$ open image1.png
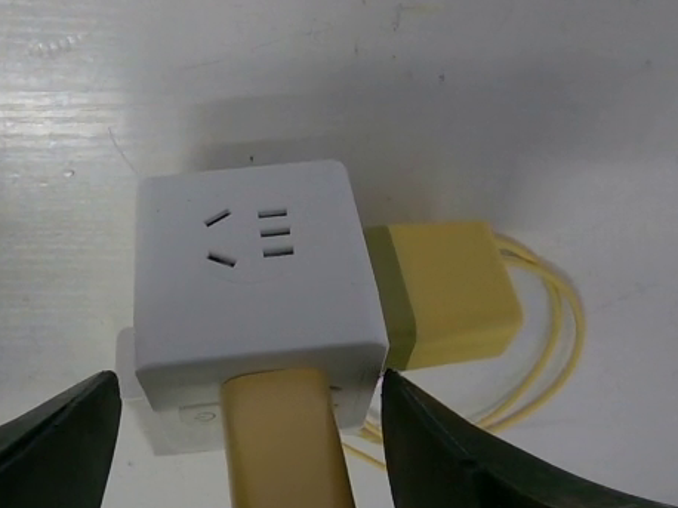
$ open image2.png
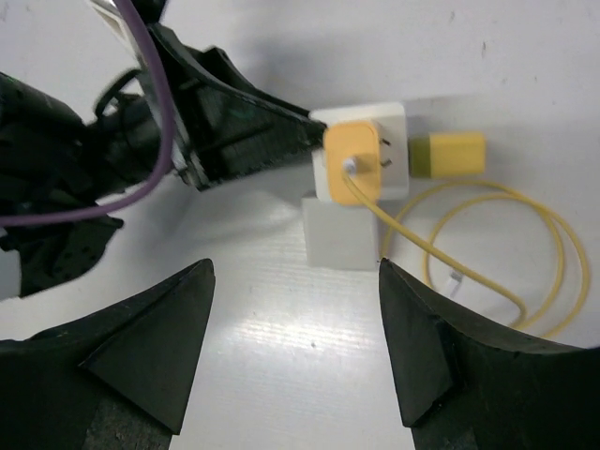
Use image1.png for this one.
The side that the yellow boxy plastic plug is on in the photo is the right.
